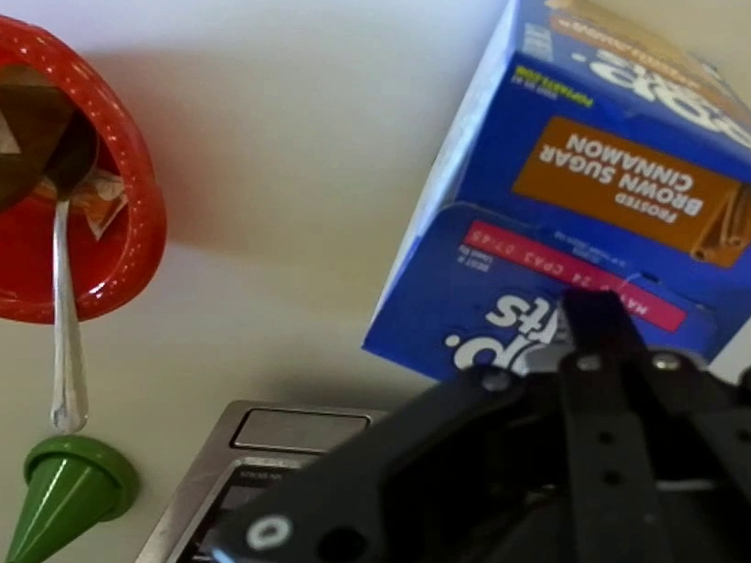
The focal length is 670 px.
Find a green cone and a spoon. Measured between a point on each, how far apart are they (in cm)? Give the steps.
Green cone: pixel (71, 496), depth ≈ 41.1 cm
Spoon: pixel (67, 348), depth ≈ 30.8 cm
Offset across the image ≈ 12.1 cm
Depth offset = 41.1 - 30.8 = 10.3 cm
Distance = sqrt(offset across the image^2 + depth offset^2) = sqrt(12.1^2 + 10.3^2) = 15.9 cm
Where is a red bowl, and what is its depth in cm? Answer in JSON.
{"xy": [134, 193], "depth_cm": 27.7}
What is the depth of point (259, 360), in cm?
37.9
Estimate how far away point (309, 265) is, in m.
0.34
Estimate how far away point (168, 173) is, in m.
0.33
